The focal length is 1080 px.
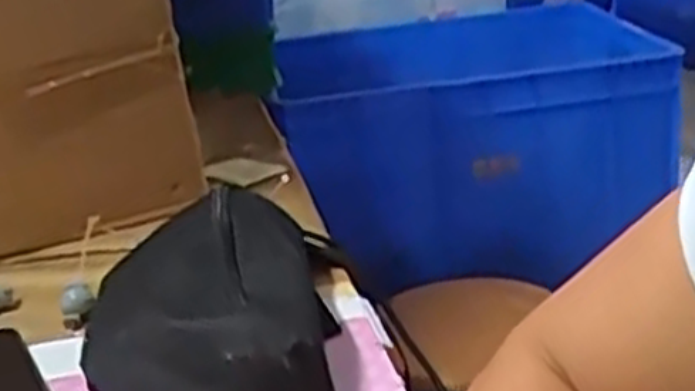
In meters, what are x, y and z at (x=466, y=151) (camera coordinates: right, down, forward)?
(0.170, -0.063, 1.533)

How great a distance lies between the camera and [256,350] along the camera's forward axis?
60.5cm

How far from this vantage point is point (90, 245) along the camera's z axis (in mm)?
939

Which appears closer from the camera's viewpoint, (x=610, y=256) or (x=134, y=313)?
(x=610, y=256)

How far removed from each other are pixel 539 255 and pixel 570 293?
1.25 metres

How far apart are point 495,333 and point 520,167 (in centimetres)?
25.2

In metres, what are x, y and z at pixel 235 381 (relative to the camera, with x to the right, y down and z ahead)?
(-0.063, 0.104, 0.603)

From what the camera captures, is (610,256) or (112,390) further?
(112,390)

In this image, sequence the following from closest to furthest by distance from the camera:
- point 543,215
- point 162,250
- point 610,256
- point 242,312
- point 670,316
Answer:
point 670,316 → point 610,256 → point 242,312 → point 162,250 → point 543,215

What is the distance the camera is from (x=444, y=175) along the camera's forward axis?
1.49m

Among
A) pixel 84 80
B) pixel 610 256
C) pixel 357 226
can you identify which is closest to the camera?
pixel 610 256

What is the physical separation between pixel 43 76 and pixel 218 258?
14.76 inches

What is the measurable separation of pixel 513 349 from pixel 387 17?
191.8cm

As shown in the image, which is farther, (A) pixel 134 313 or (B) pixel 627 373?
(A) pixel 134 313

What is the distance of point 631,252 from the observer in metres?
0.36

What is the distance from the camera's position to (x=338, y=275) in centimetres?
82.0

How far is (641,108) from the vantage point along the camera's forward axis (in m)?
1.68

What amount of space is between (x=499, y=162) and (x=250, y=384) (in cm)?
100.0

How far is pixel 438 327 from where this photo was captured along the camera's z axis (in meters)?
1.44

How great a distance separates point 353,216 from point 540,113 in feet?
1.25

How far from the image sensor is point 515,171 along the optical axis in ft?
5.12

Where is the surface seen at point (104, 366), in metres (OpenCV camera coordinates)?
(-0.147, 0.103, 0.657)

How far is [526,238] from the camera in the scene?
158.8 centimetres
